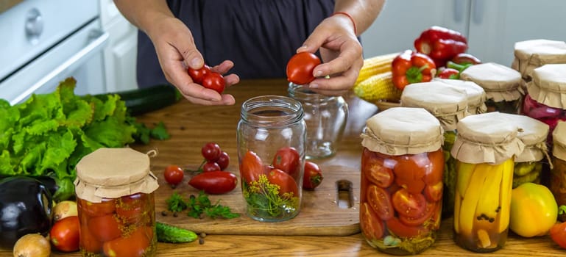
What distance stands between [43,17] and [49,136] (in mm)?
1292

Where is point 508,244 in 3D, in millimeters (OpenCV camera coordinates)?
(411, 211, 1322)

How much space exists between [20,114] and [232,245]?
1.92 feet

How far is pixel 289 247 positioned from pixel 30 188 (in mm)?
483

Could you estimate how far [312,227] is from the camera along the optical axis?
4.51ft

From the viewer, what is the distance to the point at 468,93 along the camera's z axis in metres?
1.38

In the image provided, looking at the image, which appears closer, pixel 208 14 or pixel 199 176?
pixel 199 176

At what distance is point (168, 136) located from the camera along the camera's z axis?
1801mm

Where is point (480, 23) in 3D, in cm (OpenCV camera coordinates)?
(89, -47, 329)

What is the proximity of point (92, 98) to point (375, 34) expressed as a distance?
207 cm

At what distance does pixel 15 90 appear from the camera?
246 cm

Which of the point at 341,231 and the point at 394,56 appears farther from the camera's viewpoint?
the point at 394,56

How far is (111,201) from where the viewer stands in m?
1.21

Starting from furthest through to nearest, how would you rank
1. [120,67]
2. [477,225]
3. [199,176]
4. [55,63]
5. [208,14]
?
[120,67] > [55,63] > [208,14] > [199,176] > [477,225]

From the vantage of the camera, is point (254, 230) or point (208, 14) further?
point (208, 14)

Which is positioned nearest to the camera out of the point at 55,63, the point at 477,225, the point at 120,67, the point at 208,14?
the point at 477,225

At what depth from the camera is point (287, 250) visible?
4.34 ft

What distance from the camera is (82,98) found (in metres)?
1.71

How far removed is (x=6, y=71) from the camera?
241 centimetres

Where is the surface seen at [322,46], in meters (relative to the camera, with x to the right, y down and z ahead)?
(0.09, -0.19, 1.64)

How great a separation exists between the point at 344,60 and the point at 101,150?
21.1 inches

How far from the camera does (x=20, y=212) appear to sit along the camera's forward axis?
129 cm

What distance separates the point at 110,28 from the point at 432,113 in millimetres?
2387
